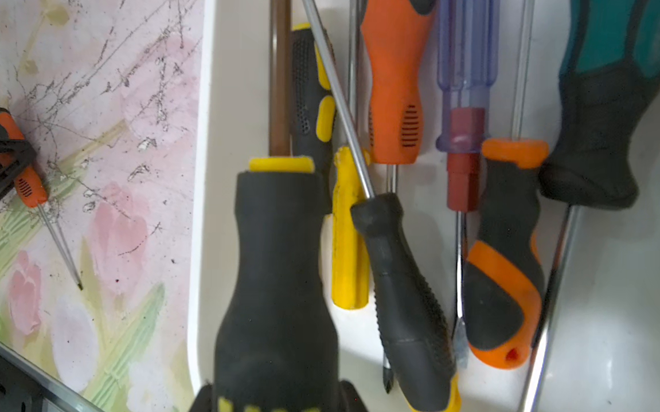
<question>Of the surface at (460, 26) and the surface at (486, 387), which is a longer way from the camera?</question>
<answer>the surface at (486, 387)</answer>
<question>Of the surface at (167, 213) and the surface at (427, 131), which is a longer way from the camera?</question>
<answer>the surface at (167, 213)</answer>
<question>Of the surface at (12, 397) and the surface at (238, 285), which is a longer way from the camera?</question>
<answer>the surface at (12, 397)</answer>
<question>Guess how far the surface at (559, 302) is from the lens.</question>
<answer>6.2 inches</answer>
<question>From the surface at (460, 26), how far is the surface at (486, 387)?</question>
<answer>5.5 inches</answer>
